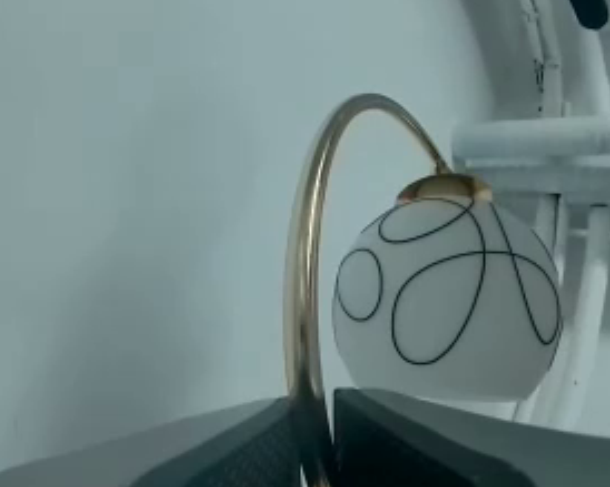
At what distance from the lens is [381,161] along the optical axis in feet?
2.468

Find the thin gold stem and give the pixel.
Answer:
(303, 287)

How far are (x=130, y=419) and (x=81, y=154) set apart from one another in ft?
1.280

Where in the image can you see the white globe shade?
[446,296]

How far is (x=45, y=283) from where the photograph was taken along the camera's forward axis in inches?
13.90

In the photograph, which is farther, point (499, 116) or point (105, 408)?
point (499, 116)

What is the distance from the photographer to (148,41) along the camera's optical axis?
39.1cm

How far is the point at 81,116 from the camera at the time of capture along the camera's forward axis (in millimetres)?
352

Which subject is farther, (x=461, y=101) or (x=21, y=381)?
(x=461, y=101)

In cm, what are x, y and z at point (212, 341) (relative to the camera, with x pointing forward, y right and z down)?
(54.6, -15.3, 16.6)

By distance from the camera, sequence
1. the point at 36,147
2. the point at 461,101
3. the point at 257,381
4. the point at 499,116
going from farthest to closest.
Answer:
the point at 499,116 > the point at 461,101 > the point at 257,381 > the point at 36,147

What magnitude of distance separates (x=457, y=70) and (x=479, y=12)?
1.868 feet

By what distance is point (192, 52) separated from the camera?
1.450 ft

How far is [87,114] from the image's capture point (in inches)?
14.06

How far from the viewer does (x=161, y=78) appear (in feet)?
1.371

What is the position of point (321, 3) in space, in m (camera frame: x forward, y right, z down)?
(0.609, 0.038, -0.510)

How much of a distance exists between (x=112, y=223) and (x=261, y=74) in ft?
1.147

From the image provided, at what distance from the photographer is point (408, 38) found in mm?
867

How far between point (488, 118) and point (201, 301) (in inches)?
62.44
